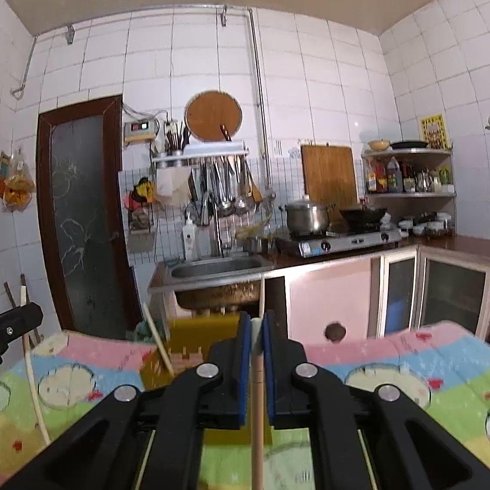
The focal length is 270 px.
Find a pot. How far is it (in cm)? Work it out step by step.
Position in the image: (308, 217)
Edge pixels: (287, 217), (328, 212)
Apparent size = sqrt((328 - 287)^2 + (217 - 212)^2) = 41 px
True size: about 23.2 cm
Distance = focal length * true size / apparent size = 270 * 23.2 / 41 = 152.8 cm
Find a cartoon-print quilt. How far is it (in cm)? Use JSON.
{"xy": [71, 380], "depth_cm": 40.0}
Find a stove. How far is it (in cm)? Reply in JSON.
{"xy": [329, 243], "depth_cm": 134.0}
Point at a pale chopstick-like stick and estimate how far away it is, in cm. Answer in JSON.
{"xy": [163, 354], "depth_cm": 32.6}
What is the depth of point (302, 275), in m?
1.291
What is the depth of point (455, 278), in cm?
118.0
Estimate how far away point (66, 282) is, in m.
1.474
